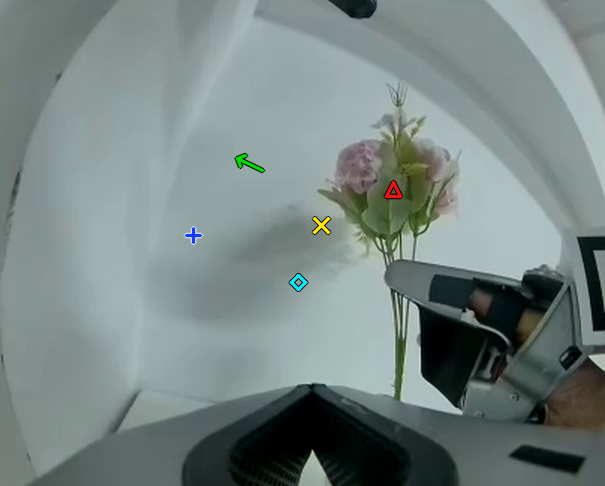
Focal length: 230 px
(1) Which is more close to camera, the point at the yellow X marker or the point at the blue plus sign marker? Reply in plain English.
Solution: I'd say the point at the blue plus sign marker.
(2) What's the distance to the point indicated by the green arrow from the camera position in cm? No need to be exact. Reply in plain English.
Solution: That's 27 cm.
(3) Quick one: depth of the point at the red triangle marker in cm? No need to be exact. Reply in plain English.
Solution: 17 cm from the camera.
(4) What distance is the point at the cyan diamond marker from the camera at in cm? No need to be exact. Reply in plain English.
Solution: Depth: 29 cm.
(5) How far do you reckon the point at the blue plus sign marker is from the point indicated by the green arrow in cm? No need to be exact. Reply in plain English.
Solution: About 11 cm.
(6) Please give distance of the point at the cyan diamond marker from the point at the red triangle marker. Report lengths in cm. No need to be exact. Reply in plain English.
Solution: I get 17 cm.
